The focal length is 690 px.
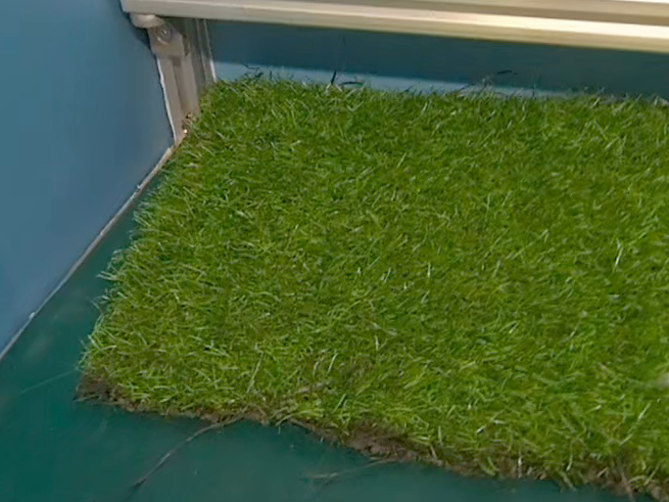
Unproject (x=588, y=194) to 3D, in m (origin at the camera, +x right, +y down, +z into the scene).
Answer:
(0.141, -0.026, 0.380)

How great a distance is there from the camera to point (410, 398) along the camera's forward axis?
0.931ft

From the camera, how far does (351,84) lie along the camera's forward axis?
497 mm

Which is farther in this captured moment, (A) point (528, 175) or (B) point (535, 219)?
(A) point (528, 175)

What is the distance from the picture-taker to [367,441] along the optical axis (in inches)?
10.78

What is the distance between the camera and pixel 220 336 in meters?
0.32

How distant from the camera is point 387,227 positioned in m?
0.37

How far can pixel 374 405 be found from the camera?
0.28 meters

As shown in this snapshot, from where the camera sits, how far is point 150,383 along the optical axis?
30.1 centimetres

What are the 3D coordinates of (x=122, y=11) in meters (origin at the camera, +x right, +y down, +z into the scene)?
(-0.144, -0.147, 0.509)

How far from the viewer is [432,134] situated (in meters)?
0.44

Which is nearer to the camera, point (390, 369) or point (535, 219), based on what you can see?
point (390, 369)

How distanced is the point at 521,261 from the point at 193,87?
1.006 ft

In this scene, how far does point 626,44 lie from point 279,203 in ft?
0.76

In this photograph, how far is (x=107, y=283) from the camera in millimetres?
366

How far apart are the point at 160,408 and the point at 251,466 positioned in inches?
2.02

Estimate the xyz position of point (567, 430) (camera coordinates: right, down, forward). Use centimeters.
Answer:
(9.4, 6.9, 26.5)

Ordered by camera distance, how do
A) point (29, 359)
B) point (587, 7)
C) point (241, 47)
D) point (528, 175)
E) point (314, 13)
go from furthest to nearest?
1. point (241, 47)
2. point (314, 13)
3. point (587, 7)
4. point (528, 175)
5. point (29, 359)

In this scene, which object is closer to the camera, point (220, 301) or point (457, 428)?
point (457, 428)

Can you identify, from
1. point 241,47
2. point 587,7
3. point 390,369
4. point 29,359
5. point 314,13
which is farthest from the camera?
point 241,47

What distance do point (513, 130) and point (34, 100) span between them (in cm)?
28.8

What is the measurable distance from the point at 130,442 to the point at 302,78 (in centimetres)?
32.8

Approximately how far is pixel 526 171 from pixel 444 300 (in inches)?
4.46
